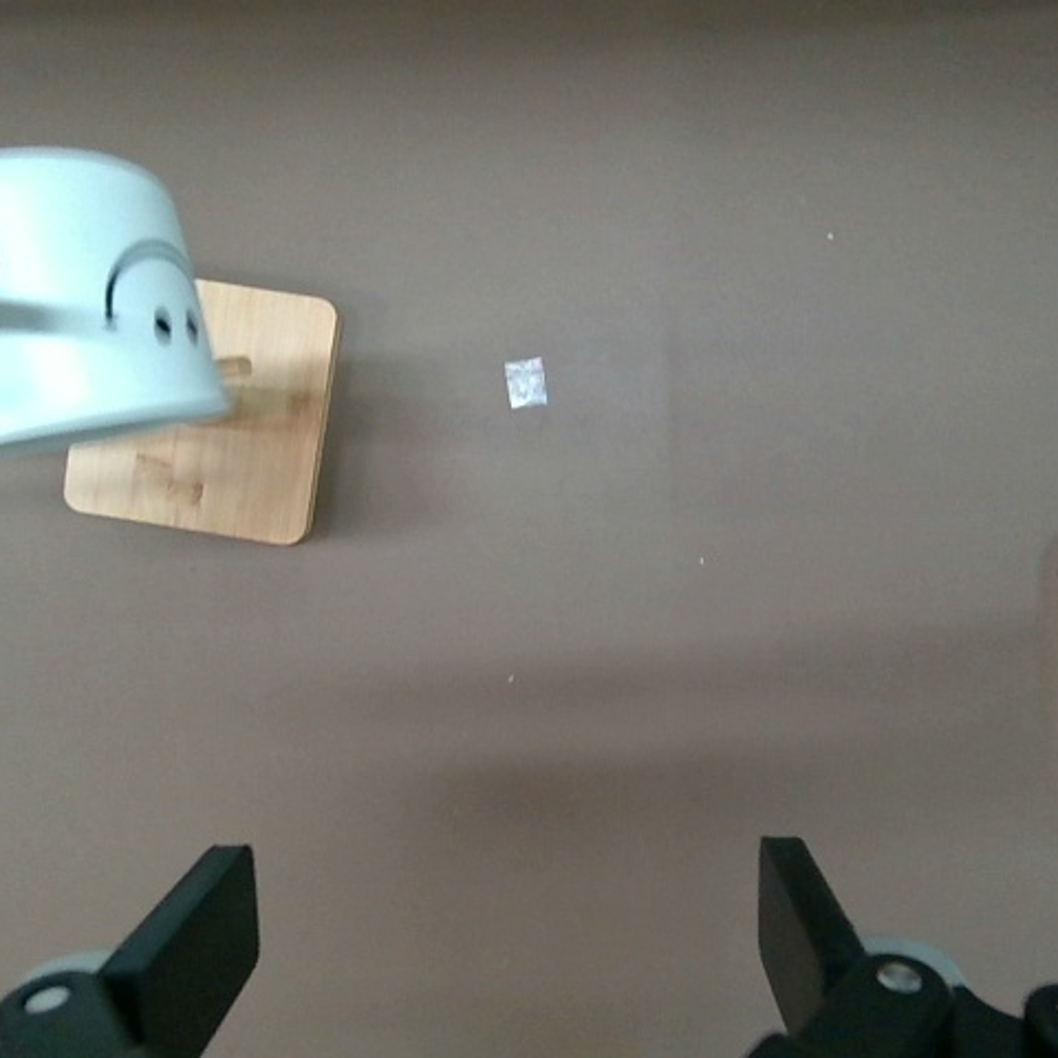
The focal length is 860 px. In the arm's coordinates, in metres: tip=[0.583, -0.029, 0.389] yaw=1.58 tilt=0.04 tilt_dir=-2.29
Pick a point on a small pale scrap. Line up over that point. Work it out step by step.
Small pale scrap: at (523, 373)
Where the gripper would land: (569, 596)
Gap right in the image ≈ -0.028 m
Gap up in the image ≈ 0.144 m
Image right, in the arm's axes = (cos(yaw), sin(yaw)) = (cos(1.58), sin(1.58)) = (-0.009, 1.000)
Image up, in the arm's axes = (-sin(yaw), cos(yaw)) = (-1.000, -0.009)
Move = gap right × image right + gap up × image up = -0.028 × (-0.009, 1.000) + 0.144 × (-1.000, -0.009) = (-0.144, -0.029) m
Goal = tip + move = (0.583, -0.029) + (-0.144, -0.029) = (0.439, -0.058) m
Length of the move = √((-0.144)² + (-0.029)²) = 0.147 m
Lined up to begin with (within 0.02 m)? 0.147 ≥ 0.02, so no
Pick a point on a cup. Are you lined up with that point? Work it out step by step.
Cup: at (62, 351)
Where the gripper would land: (569, 596)
Gap right in the image ≈ -0.152 m
Gap up in the image ≈ 0.117 m
Image right, in the arm's axes = (cos(yaw), sin(yaw)) = (cos(1.58), sin(1.58)) = (-0.009, 1.000)
Image up, in the arm's axes = (-sin(yaw), cos(yaw)) = (-1.000, -0.009)
Move = gap right × image right + gap up × image up = -0.152 × (-0.009, 1.000) + 0.117 × (-1.000, -0.009) = (-0.116, -0.153) m
Goal = tip + move = (0.583, -0.029) + (-0.116, -0.153) = (0.467, -0.182) m
Length of the move = √((-0.116)² + (-0.153)²) = 0.192 m
Lined up (within 0.02 m)? 0.192 ≥ 0.02, so no
